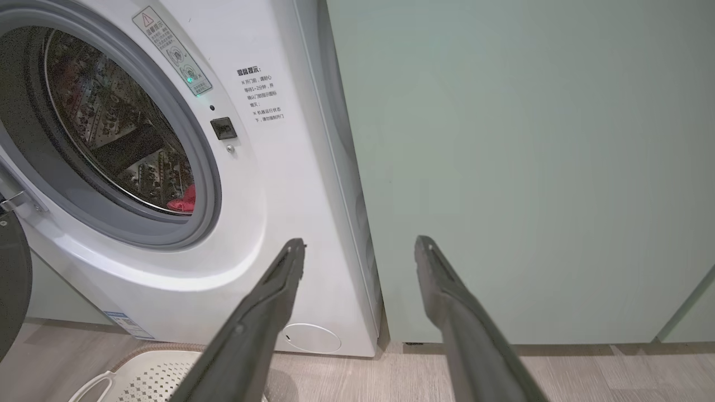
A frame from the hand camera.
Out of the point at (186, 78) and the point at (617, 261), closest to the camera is the point at (186, 78).
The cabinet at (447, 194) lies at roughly 288 mm from the camera.
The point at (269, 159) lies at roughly 284 mm from the camera.
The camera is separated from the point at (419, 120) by 247 mm.
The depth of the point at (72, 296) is 581 mm.
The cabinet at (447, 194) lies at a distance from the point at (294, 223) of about 180 mm.
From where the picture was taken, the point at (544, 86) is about 218 mm away.
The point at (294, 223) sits 333 mm from the camera.
